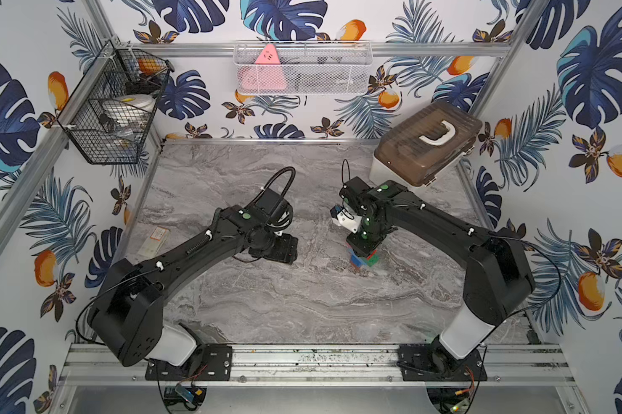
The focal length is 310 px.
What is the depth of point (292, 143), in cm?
128.5
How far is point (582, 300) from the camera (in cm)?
72.5
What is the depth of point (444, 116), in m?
1.029
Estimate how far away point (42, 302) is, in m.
0.696
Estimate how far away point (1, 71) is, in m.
0.596
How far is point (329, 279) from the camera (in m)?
0.899
